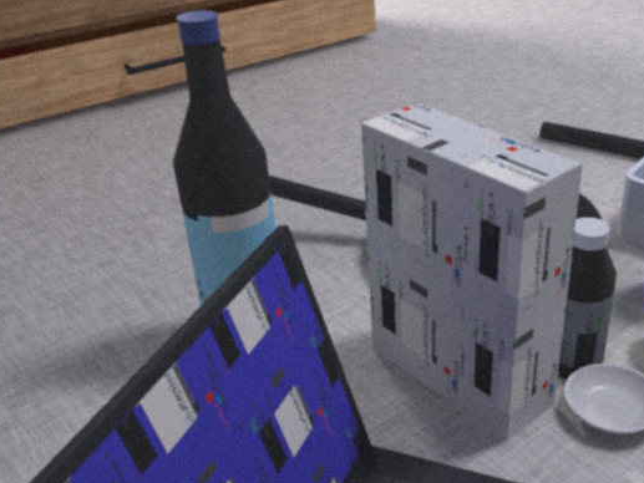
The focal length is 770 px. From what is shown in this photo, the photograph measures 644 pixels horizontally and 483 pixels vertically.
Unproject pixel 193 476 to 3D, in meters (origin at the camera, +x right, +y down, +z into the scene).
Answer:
(-0.068, 0.126, 0.419)

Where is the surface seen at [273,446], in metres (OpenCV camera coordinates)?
(-0.030, 0.128, 0.483)

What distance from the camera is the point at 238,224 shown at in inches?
25.17

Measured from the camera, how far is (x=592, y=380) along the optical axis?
0.633 m

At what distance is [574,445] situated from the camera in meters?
0.585

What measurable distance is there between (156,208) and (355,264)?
287 mm

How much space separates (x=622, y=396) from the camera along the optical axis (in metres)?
0.620

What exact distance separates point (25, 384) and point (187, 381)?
0.348 metres

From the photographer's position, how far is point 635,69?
130.2cm

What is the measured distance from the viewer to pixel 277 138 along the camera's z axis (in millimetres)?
1137

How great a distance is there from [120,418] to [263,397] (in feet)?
0.379

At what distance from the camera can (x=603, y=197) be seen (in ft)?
3.020

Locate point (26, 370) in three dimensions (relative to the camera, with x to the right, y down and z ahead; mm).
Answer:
(-265, 117, 724)

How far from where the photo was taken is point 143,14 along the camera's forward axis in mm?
1310

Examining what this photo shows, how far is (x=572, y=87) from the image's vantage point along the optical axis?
1243mm
